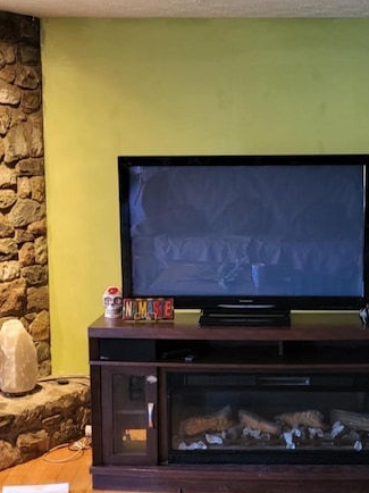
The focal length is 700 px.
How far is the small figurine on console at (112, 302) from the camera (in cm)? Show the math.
Opposite edges: (110, 287), (114, 317)
Actual span ≈ 14.2 cm
Apparent span = √((114 − 110)² + (317 − 287)²) = 30 px
Distance = focal length × actual span ÷ apparent span = 700 × 14.2 ÷ 30 = 331.3 cm
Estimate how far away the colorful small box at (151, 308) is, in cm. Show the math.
Opposite edges: (122, 310), (174, 310)
Actual span ≈ 23.9 cm
Apparent span = 174 − 122 = 52 px
Distance = focal length × actual span ÷ apparent span = 700 × 23.9 ÷ 52 = 321.7 cm
